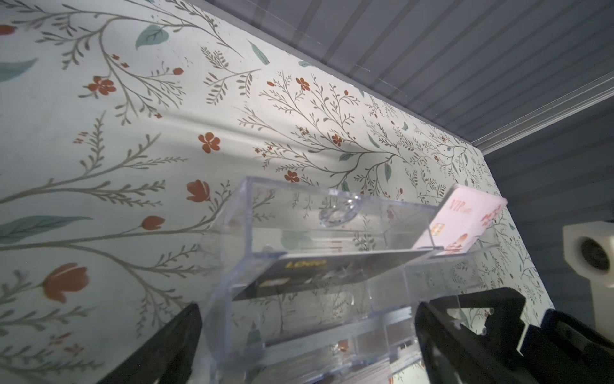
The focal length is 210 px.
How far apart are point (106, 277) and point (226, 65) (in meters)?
0.184

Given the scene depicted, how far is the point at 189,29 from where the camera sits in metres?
0.197

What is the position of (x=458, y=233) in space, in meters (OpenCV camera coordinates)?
(0.123, 0.031, 0.175)

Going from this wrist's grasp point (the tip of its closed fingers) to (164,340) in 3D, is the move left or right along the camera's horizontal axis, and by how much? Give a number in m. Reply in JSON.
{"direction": "left", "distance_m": 0.047}

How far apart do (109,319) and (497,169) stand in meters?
0.849

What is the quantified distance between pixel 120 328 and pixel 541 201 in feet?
2.708

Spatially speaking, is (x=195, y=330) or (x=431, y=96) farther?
(x=431, y=96)

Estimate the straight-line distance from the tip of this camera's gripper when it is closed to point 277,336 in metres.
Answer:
0.069

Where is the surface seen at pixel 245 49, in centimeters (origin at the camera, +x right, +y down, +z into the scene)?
(-6.5, -14.2, 22.9)

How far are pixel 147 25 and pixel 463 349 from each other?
10.65 inches

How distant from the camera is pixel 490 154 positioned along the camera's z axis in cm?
65.0

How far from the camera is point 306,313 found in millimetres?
161

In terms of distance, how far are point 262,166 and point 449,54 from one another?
0.385 meters

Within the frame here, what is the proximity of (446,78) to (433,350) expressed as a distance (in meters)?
0.474

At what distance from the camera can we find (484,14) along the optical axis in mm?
312

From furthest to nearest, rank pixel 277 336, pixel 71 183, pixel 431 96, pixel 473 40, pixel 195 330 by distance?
pixel 431 96, pixel 473 40, pixel 277 336, pixel 71 183, pixel 195 330

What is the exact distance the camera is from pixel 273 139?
0.680 ft

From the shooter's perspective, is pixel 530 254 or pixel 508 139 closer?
pixel 530 254

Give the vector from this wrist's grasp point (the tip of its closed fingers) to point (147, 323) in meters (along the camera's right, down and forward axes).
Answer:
(-0.084, 0.014, 0.020)

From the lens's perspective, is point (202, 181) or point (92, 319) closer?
point (92, 319)

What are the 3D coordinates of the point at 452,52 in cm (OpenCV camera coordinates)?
(24.5, -22.0, 36.1)

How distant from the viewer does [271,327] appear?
0.146 metres

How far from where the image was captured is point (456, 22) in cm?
31.7

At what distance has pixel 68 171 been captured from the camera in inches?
4.63

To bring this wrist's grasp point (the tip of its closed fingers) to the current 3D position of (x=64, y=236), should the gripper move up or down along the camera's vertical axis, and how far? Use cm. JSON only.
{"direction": "up", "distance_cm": 3.0}

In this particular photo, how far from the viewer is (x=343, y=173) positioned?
246 millimetres

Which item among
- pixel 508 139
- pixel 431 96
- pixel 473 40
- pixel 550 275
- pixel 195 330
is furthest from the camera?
pixel 508 139
